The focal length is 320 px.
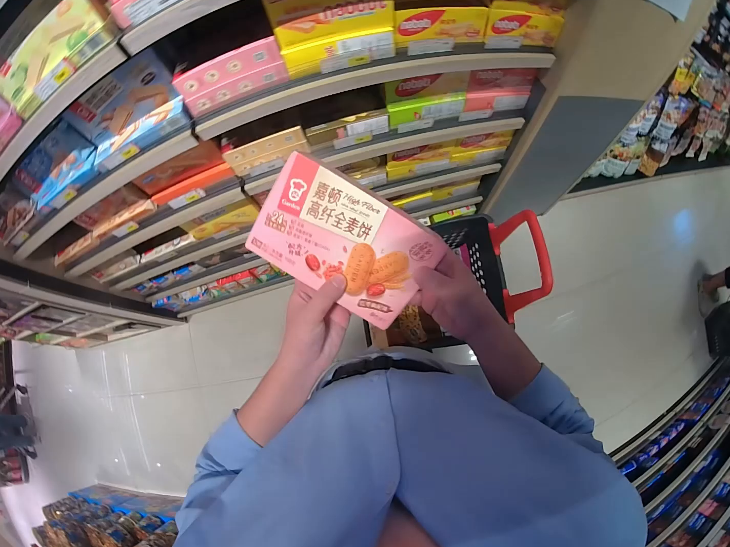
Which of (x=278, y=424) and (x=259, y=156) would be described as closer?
(x=278, y=424)

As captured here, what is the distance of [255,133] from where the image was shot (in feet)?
2.098

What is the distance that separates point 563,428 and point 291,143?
75.7 centimetres

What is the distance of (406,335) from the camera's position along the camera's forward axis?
1.113m

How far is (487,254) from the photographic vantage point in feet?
3.169

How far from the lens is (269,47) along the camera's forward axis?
0.410 metres

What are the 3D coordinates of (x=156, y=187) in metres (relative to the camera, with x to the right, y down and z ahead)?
(-0.553, -0.231, 0.682)

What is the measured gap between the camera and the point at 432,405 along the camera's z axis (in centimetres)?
32.0

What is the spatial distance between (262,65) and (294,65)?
5.7 centimetres

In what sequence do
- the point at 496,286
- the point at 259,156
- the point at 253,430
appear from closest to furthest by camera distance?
the point at 253,430, the point at 259,156, the point at 496,286

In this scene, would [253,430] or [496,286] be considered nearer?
[253,430]

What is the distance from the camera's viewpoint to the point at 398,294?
1.169ft

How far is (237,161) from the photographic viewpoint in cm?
67.3

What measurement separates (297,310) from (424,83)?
57.3cm

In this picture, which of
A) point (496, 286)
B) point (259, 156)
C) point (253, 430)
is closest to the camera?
point (253, 430)

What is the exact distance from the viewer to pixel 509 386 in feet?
1.129

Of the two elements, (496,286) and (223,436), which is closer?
(223,436)

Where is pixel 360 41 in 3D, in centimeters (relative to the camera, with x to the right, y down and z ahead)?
(-0.4, -40.6, 43.8)

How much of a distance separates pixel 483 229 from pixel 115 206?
3.626ft

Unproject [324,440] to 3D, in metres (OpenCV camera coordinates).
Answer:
(-0.041, 0.177, 0.298)

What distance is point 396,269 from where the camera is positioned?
0.346m

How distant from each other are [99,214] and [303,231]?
752mm

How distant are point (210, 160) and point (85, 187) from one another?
0.330 metres
